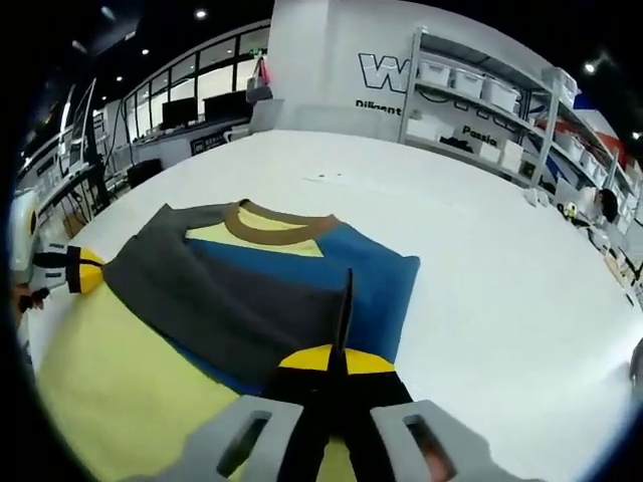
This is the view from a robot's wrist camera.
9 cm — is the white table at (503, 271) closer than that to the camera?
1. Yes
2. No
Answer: 2
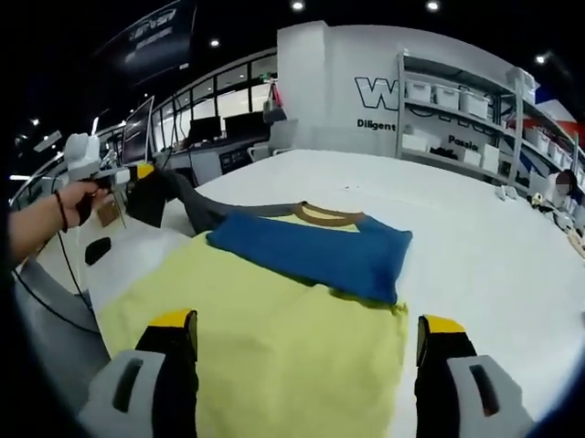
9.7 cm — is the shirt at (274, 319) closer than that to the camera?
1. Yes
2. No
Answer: 2
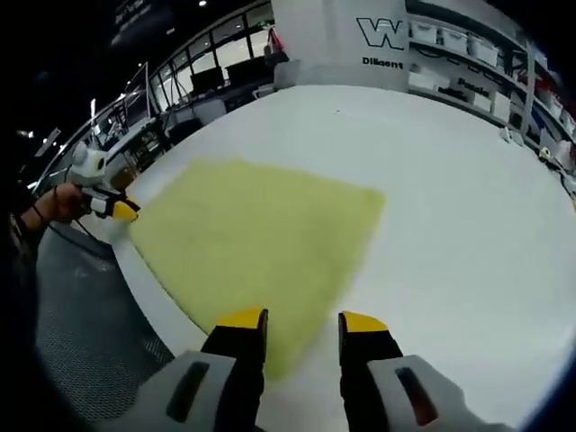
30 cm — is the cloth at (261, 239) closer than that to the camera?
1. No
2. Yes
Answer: 2
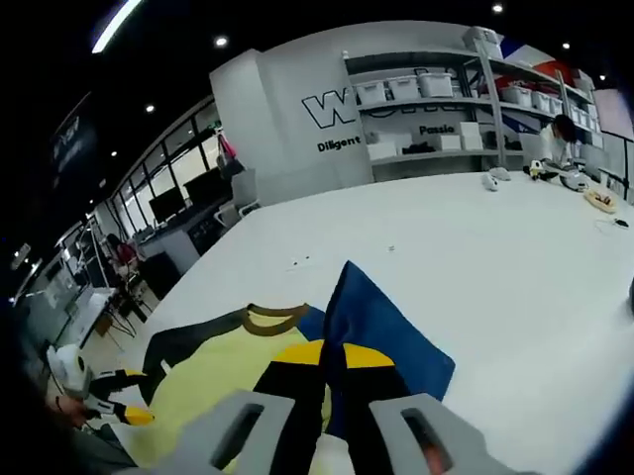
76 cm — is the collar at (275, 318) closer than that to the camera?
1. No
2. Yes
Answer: 2
